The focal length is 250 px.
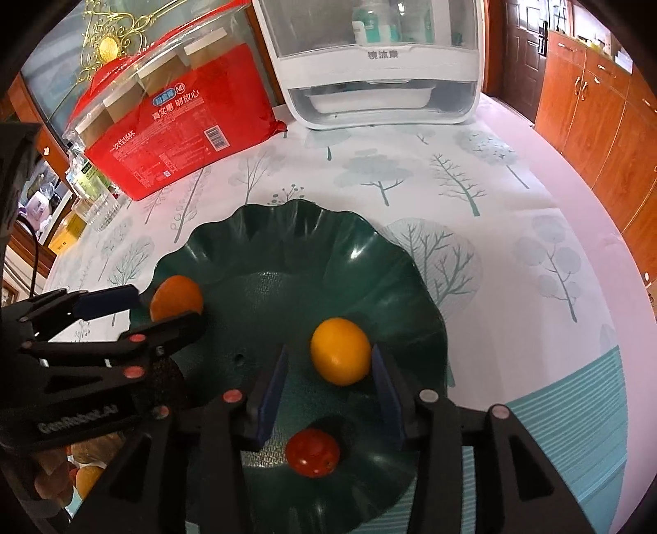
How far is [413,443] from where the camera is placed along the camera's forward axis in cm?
6.3

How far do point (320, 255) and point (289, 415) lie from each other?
10.6 centimetres

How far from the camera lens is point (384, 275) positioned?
0.15 metres

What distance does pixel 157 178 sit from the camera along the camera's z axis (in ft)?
0.98

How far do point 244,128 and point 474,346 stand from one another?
352 millimetres

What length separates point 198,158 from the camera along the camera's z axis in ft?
0.97

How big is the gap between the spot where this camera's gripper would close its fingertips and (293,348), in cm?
3.1

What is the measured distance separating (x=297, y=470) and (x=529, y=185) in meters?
0.31

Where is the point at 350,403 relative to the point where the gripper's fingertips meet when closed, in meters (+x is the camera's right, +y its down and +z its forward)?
(0.010, 0.030, -0.003)

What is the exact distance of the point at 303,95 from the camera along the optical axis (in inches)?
9.65

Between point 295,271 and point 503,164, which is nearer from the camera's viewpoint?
point 295,271

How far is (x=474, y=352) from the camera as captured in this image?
0.436 ft

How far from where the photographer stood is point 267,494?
105 mm

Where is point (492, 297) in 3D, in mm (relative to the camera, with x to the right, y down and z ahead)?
(112, 10, 146)

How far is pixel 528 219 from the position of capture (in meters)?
0.17

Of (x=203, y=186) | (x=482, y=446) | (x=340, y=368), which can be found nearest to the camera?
(x=482, y=446)

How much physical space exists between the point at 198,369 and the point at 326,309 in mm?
102

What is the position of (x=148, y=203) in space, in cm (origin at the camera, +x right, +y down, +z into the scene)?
(-28.9, -12.5, 31.0)

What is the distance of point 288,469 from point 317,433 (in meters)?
0.04

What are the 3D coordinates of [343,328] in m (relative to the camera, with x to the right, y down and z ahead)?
(0.007, 0.023, 0.125)

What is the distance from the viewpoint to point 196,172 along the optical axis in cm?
31.4

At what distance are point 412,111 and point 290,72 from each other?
0.16 meters

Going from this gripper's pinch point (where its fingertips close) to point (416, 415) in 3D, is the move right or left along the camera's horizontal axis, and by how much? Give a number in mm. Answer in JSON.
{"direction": "right", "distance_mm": 28}

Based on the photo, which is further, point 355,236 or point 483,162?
point 483,162

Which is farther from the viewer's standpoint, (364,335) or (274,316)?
(274,316)

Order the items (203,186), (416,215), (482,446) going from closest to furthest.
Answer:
(482,446) < (416,215) < (203,186)

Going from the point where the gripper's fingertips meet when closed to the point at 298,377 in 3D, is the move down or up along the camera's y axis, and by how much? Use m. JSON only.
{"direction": "down", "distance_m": 0.020}
